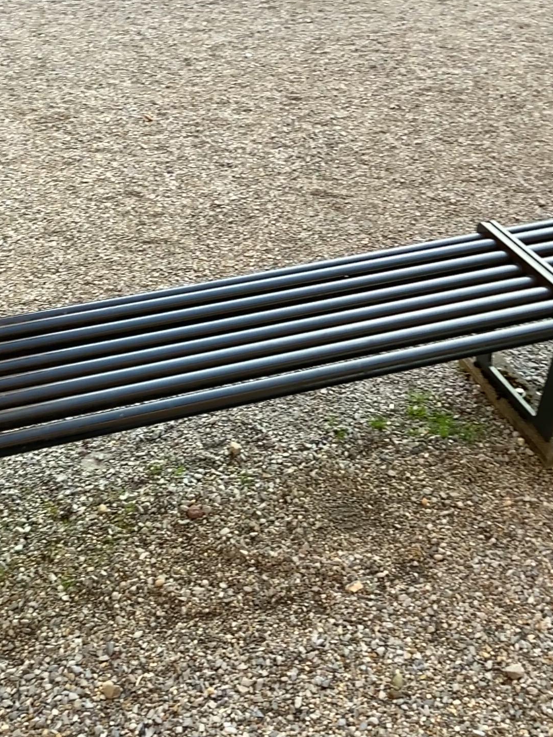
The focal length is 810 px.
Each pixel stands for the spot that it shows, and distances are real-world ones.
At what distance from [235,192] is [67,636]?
236cm

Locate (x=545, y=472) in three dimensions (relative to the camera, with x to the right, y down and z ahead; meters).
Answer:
(0.72, 0.28, 2.19)

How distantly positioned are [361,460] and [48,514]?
2.77 ft

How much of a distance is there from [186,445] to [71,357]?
55cm

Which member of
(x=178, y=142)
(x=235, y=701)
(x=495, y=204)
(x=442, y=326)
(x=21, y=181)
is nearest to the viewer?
(x=235, y=701)

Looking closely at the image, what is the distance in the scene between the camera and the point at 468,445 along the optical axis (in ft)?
7.54

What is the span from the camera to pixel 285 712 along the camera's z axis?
1639mm

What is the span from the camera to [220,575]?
1926mm

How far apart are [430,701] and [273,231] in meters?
2.15

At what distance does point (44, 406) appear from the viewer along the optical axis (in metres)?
1.69

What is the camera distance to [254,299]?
2052 mm

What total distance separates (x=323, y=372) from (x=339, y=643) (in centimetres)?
58

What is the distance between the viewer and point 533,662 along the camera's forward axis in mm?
1723

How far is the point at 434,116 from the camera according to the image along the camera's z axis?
174 inches

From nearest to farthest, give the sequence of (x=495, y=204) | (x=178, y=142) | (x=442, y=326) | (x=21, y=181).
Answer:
(x=442, y=326)
(x=495, y=204)
(x=21, y=181)
(x=178, y=142)

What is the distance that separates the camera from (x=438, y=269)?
7.11 feet

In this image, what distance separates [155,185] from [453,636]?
2.65 meters

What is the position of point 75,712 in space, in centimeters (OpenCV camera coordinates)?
(-40, 69, 166)

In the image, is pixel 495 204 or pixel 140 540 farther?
pixel 495 204

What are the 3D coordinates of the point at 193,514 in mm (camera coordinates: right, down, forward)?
(-212, 371, 2089)

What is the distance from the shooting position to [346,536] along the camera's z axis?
202 centimetres

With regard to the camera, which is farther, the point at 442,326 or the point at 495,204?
the point at 495,204

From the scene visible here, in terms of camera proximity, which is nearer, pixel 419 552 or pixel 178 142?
pixel 419 552
